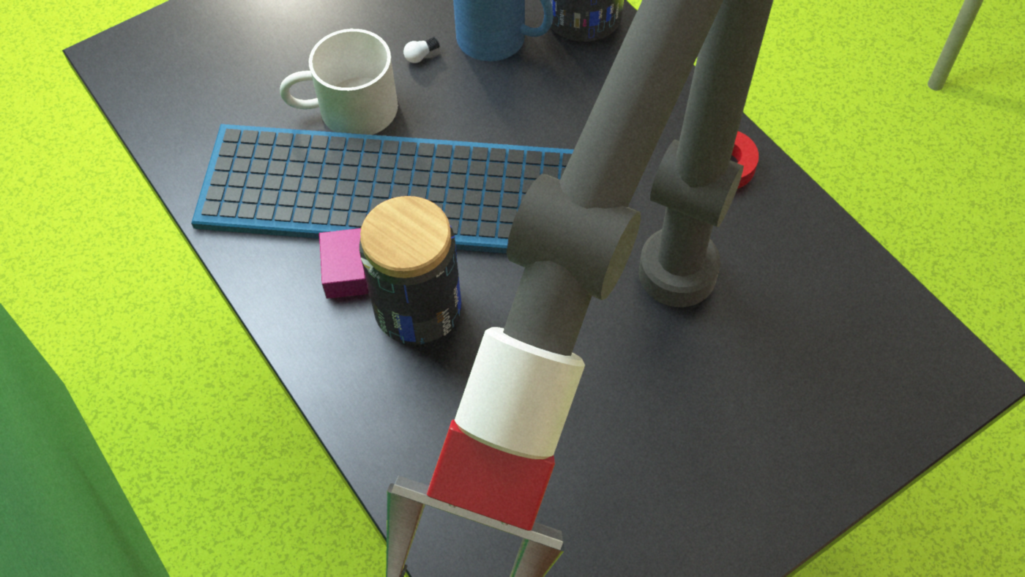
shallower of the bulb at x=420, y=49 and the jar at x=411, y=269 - The jar.
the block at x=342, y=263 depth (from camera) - 110.8 cm.
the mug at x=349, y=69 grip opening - 10.5 cm.
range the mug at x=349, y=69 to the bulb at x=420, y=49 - 8.2 cm.
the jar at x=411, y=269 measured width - 8.3 cm.
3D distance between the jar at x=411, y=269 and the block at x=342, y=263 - 15.1 cm.
